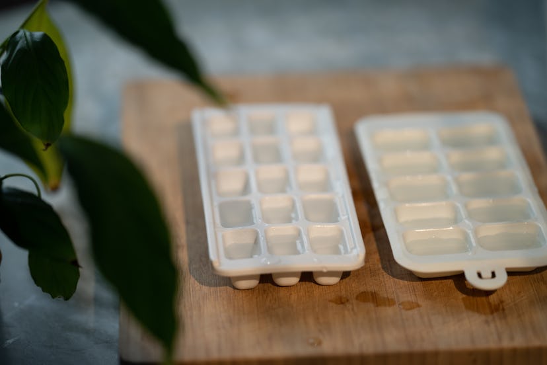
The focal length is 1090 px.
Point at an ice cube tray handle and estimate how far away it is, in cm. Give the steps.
Location: (486, 277)
Edge pixels: (465, 276), (507, 279)
Span in the image = sqrt((507 - 465)^2 + (279 - 276)^2) = 42 px
Physical span: about 2.9 cm
Depth = focal length * physical span / span in the image = 1090 * 2.9 / 42 = 75.3 cm
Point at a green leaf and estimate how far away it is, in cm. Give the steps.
Location: (126, 233)
Edge pixels: (84, 138), (172, 350)
Span in the image = sqrt((172 - 84)^2 + (350 - 138)^2) = 230 px
Physical span: about 12.5 cm
Depth = focal length * physical span / span in the image = 1090 * 12.5 / 230 = 59.2 cm
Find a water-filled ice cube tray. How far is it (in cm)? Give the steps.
Location: (275, 193)
Edge pixels: (236, 106), (319, 283)
Span in the image = sqrt((319 - 236)^2 + (283 - 106)^2) = 195 px
Physical span: about 14.9 cm
Depth = focal length * physical span / span in the image = 1090 * 14.9 / 195 = 83.3 cm
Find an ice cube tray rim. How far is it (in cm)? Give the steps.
Location: (342, 178)
Edge pixels: (227, 108), (328, 271)
Span in the image = sqrt((328 - 227)^2 + (271 - 108)^2) = 192 px
Physical span: about 13.7 cm
Depth = focal length * physical span / span in the image = 1090 * 13.7 / 192 = 77.8 cm
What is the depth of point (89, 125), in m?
1.012
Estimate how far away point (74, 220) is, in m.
0.900
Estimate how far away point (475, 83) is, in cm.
98.8
